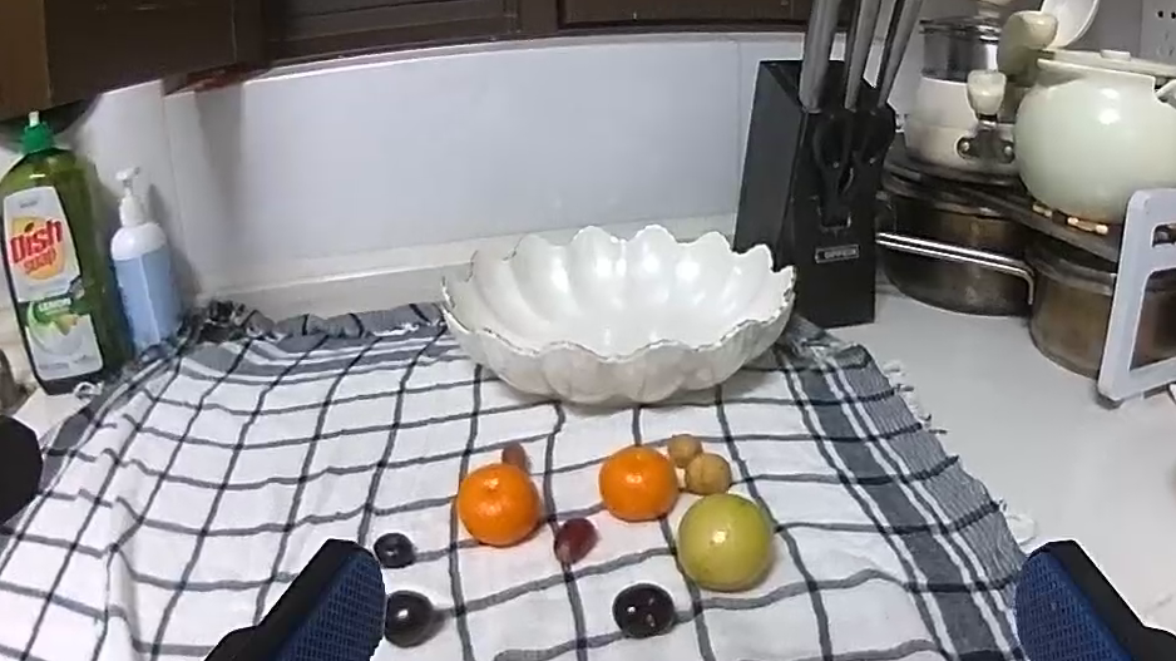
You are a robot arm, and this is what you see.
Hey, in this wrist-cam shot, is the white scalloped bowl at pixel (596,319) down or up from the green-yellow fruit at pixel (727,534)?
Answer:
up
Look at the white scalloped bowl at pixel (596,319). Is the green-yellow fruit at pixel (727,534) farther from the camera than that, or closer?
Answer:
closer
From this view, does the green-yellow fruit at pixel (727,534) appear wider than 3 cm? True or false?
Answer:
true
